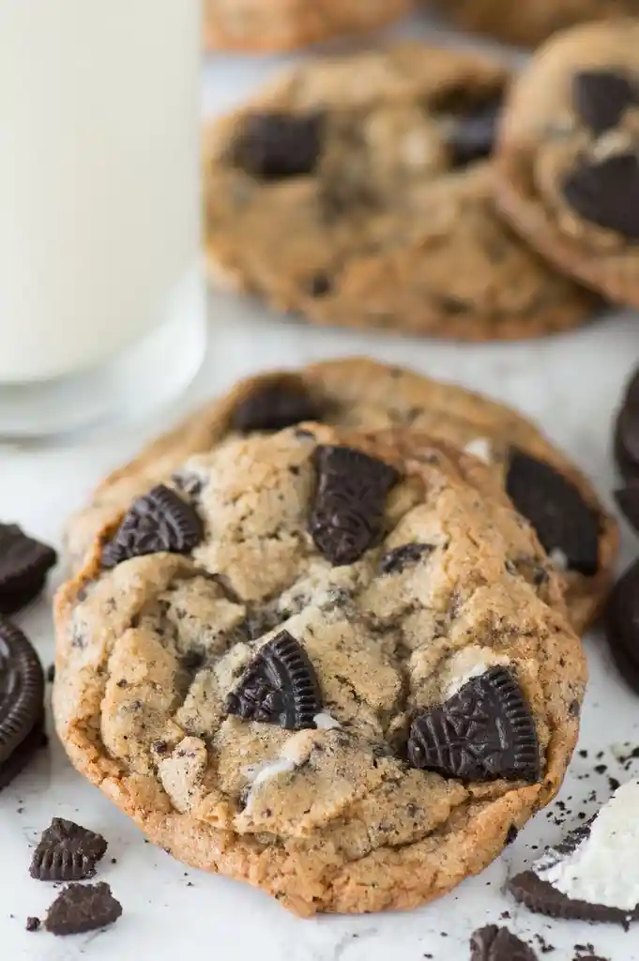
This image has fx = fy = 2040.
Prompt: Checking: how far is the surface at (252, 495) from my camera right now? [millimeters] A rough figure will do. Spell it out.
Response: Three hundred thirty-six millimetres.

Prompt: How far away from the viewer does the surface at (340, 657) sit? [millimeters] A rough figure will do. Spell it out.
Response: Three hundred eighteen millimetres.

Prompt: Roughly how far is the surface at (495, 76) from the dark chocolate piece located at (479, 732) in the actual scene? [millimeters] A rough figure will do. Spell it out.
Response: One hundred eighty-nine millimetres.

Prompt: Looking at this photo, what's the depth of the dark chocolate piece located at (479, 732)? [millimeters] A rough figure will do. Spell it out.
Response: Three hundred eight millimetres.

Prompt: Measure how far the cookie located at (389, 408) and the surface at (340, 657) are from each other. [millimeters] A rough figure will do. Spell it out.
Response: Seventy-two millimetres.

Prompt: How much distance separates the camera from the cookie located at (389, 408)? [millimeters] A rough figure will do. Spell it out.
Response: Three hundred seventy-six millimetres.

Prompt: How far does the surface at (495, 76) lie from the point of view of this shot? [millimeters] A rough figure will do. Spell it out.
Response: Four hundred forty-seven millimetres.

